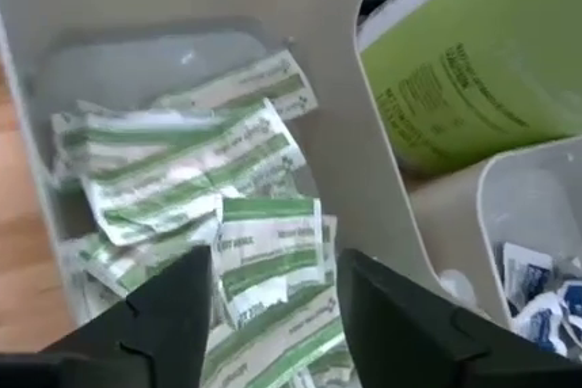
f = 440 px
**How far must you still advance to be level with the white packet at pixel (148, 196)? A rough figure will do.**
approx. 7 cm

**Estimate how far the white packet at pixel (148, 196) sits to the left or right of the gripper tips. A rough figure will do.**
5 cm to the left

